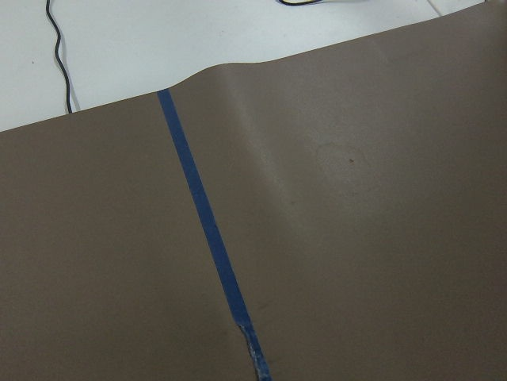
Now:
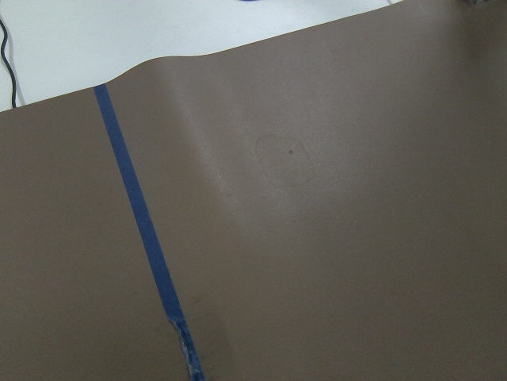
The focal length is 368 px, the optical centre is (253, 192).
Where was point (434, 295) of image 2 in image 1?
[499, 310]
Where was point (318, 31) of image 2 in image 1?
[374, 40]
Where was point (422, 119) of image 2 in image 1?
[482, 131]
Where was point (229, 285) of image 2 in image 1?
[294, 291]
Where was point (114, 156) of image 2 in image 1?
[179, 160]
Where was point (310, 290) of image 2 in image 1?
[375, 300]
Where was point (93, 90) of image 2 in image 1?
[156, 94]
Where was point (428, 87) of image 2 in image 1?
[487, 99]
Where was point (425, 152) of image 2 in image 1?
[486, 165]
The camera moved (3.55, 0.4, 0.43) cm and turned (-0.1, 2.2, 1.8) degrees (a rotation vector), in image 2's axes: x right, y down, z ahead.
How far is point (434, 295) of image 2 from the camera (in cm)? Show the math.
In image 1: (499, 310)
Lens distortion: small
Corrected for the turn = (499, 310) rotated by (0.1, -2.2, -1.8) degrees = (482, 299)
Disparity in x = 482 − 434 = 48 px
Pixels from centre = 482 − 253 = 229 px
Depth = (focal length × move right − pixels from centre × move ahead) / disparity = (368 × 3.55 − 229 × 0.43) / 48 = (1306.4 − 98.47) / 48 = 1207.93 / 48 = 25.2 cm
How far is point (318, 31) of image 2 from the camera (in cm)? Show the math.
In image 1: (374, 40)
Lens distortion: small
Corrected for the turn = (374, 40) rotated by (0.1, -2.2, -1.8) degrees = (354, 38)
Disparity in x = 354 − 318 = 36 px
Pixels from centre = 354 − 253 = 101 px
Depth = (focal length × move right − pixels from centre × move ahead) / disparity = (368 × 3.55 − 101 × 0.43) / 36 = (1306.4 − 43.43) / 36 = 1262.97 / 36 = 35.1 cm
